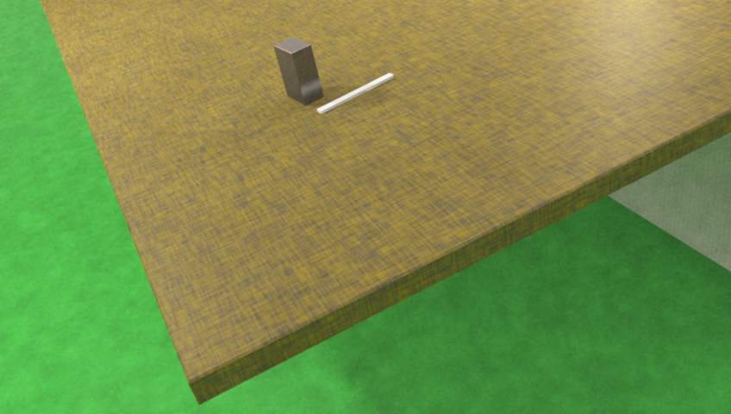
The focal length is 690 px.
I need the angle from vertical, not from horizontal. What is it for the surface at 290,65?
roughly 1 deg
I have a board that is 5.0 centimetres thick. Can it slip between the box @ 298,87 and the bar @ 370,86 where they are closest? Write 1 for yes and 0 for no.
0
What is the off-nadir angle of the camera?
roughly 55 deg
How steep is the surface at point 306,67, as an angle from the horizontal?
roughly 90 deg
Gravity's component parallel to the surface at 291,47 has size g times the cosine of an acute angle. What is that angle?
roughly 90 deg
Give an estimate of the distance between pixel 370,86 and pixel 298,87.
roughly 9.2 centimetres
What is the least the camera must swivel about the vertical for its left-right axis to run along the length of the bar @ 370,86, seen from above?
roughly 36 deg
